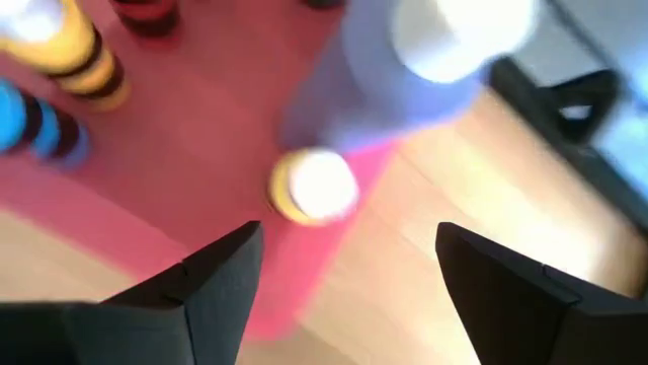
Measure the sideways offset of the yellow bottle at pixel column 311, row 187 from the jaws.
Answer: left by 15 mm
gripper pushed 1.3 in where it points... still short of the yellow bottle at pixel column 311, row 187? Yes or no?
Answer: no
